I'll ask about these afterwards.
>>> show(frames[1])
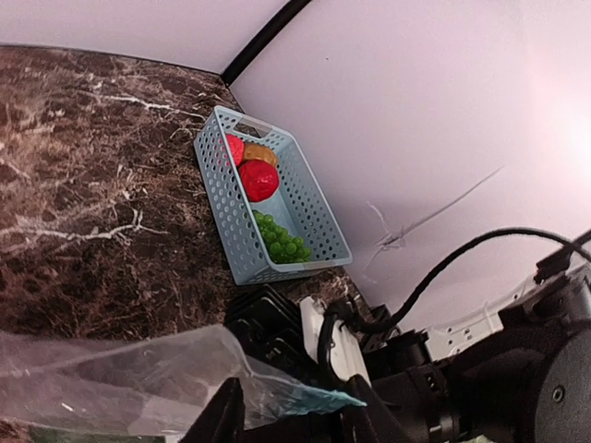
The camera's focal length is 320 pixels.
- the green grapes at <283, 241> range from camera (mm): 503
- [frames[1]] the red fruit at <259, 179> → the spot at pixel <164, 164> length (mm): 151
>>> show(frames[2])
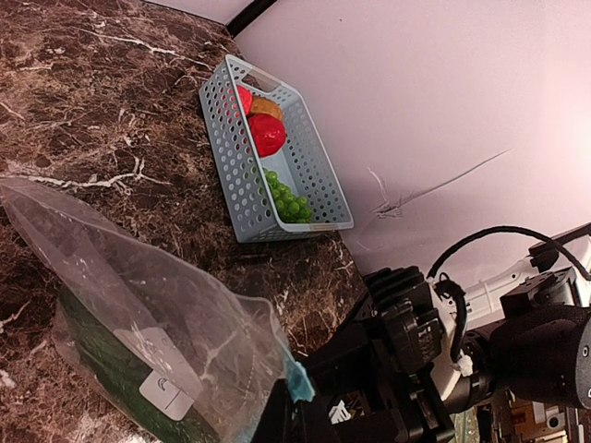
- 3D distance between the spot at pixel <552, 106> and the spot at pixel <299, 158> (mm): 536
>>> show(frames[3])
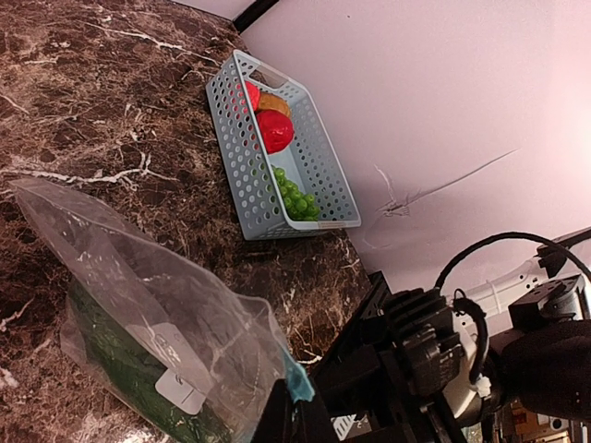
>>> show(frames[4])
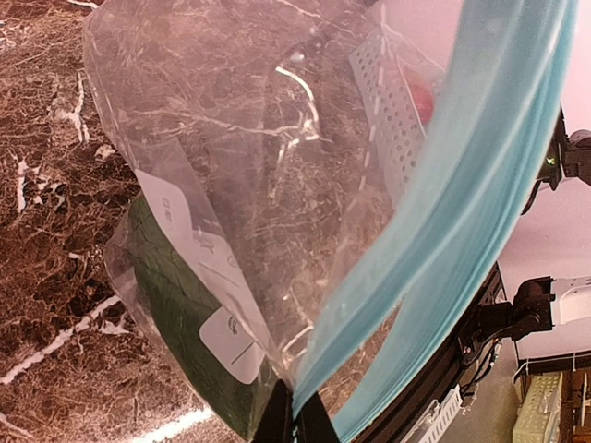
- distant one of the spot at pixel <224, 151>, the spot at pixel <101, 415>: spot at pixel <224, 151>
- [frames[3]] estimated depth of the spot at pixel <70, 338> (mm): 204
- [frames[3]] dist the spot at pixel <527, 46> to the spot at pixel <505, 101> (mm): 134
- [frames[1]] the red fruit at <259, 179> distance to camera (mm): 501
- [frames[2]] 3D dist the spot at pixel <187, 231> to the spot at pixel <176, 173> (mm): 78
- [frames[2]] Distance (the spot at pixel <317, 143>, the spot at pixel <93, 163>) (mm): 389
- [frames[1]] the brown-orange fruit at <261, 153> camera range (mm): 561
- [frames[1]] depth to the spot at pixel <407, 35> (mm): 569
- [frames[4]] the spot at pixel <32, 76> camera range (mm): 183
